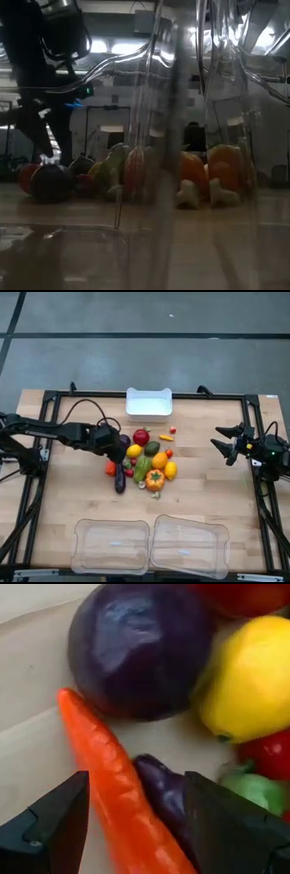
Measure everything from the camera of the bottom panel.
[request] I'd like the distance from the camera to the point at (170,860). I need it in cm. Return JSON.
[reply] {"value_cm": 13.5}
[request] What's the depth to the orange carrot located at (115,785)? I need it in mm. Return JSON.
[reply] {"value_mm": 139}
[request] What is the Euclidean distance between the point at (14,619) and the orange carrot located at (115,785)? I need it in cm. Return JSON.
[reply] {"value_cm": 10.5}
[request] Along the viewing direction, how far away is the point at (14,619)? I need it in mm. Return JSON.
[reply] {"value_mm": 156}
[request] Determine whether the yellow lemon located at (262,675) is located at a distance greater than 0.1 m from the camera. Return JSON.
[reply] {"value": true}
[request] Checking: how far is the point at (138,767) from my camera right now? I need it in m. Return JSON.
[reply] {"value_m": 0.154}
